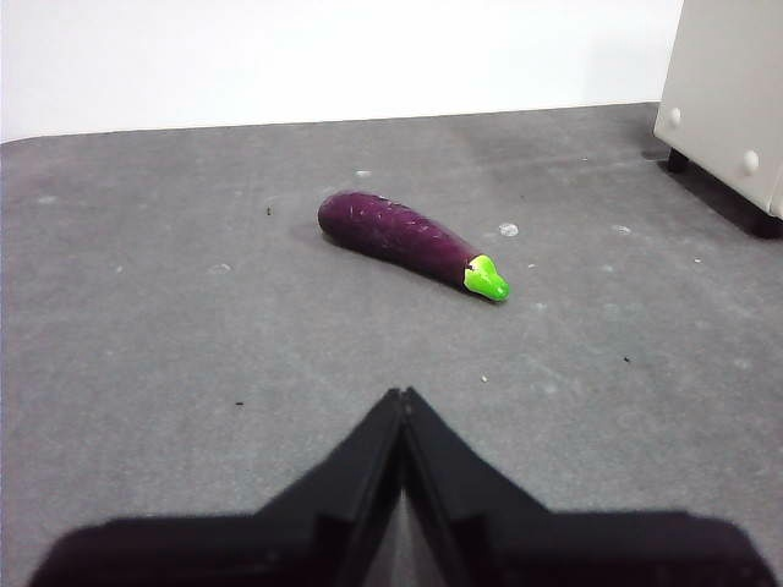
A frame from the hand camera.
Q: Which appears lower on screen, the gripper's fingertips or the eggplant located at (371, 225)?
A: the gripper's fingertips
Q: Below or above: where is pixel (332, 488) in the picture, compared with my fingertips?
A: below
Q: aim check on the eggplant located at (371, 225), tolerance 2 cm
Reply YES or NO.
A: NO
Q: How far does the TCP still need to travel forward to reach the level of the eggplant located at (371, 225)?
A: 28.8 cm
